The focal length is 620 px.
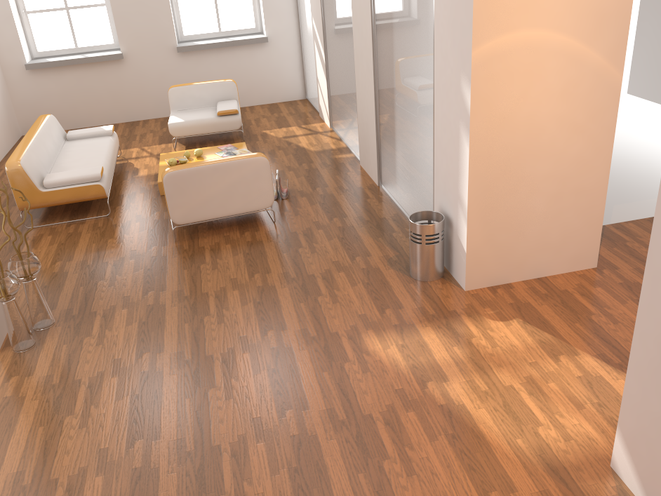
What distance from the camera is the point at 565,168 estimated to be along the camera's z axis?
408cm

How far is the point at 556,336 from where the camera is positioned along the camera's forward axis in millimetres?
3796

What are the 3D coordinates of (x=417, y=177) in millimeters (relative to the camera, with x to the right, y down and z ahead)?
(700, -569, 5009)

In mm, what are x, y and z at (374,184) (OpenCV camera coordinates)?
(440, -635, 6265)

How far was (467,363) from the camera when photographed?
3.63 metres

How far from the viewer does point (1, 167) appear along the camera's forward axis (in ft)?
25.5

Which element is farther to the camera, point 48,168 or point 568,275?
point 48,168

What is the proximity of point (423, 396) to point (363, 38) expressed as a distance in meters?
3.73

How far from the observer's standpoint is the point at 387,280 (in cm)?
454

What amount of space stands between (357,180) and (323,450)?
3.74 metres

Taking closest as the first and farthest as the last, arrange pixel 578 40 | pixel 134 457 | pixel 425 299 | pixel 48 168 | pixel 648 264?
1. pixel 648 264
2. pixel 134 457
3. pixel 578 40
4. pixel 425 299
5. pixel 48 168

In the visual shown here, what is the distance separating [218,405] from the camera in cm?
345

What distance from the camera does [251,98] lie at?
9596 millimetres

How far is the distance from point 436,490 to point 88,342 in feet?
8.19

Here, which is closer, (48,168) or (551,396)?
(551,396)

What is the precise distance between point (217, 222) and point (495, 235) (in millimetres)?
2645

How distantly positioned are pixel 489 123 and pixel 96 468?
2933 mm

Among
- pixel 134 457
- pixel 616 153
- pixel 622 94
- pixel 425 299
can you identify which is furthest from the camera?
pixel 622 94

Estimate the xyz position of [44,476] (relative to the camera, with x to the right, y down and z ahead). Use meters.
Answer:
(-1.42, 1.14, 3.06)

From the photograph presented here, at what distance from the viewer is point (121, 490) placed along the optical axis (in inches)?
116

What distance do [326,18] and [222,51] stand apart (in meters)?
2.39

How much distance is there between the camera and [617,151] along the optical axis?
9081 mm

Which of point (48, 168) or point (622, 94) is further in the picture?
point (622, 94)
